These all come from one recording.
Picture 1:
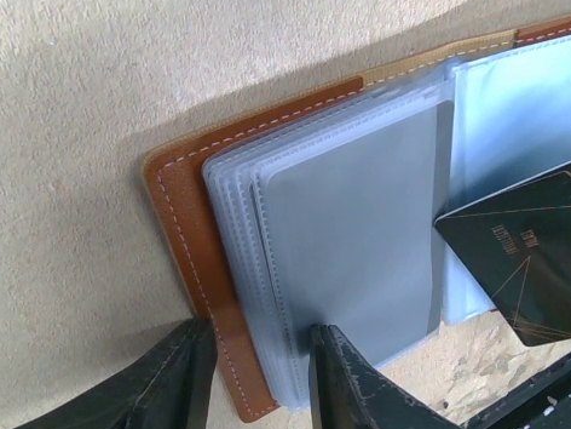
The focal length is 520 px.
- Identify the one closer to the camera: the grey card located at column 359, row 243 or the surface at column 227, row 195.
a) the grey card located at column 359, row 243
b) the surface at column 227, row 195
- b) the surface at column 227, row 195
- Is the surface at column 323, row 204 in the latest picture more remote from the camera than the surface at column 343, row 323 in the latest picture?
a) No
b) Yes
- a) No
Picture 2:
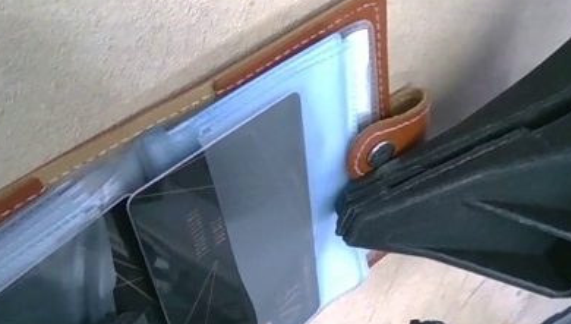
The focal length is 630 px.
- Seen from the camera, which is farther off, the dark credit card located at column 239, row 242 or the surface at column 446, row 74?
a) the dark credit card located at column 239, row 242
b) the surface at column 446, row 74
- b) the surface at column 446, row 74
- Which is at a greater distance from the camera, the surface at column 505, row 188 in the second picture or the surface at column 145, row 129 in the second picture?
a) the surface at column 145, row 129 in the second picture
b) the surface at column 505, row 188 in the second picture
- b) the surface at column 505, row 188 in the second picture
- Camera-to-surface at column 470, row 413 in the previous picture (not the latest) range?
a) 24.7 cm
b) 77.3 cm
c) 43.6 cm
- a) 24.7 cm
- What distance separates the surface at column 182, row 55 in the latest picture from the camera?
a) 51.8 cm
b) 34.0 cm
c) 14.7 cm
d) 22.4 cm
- c) 14.7 cm
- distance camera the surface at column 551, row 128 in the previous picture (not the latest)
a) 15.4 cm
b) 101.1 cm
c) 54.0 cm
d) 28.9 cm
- a) 15.4 cm
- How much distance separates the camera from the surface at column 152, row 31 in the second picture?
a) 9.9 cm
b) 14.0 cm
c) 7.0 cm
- b) 14.0 cm
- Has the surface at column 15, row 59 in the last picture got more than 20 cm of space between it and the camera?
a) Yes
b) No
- b) No
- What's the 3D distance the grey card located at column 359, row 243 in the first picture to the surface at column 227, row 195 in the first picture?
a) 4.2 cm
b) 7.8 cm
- a) 4.2 cm
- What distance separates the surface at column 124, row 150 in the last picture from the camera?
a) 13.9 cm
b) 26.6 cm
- a) 13.9 cm
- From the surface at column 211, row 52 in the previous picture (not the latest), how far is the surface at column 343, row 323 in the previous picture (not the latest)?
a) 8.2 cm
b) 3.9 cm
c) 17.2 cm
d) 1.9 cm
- a) 8.2 cm
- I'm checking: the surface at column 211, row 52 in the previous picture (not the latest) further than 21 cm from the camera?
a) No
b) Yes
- a) No
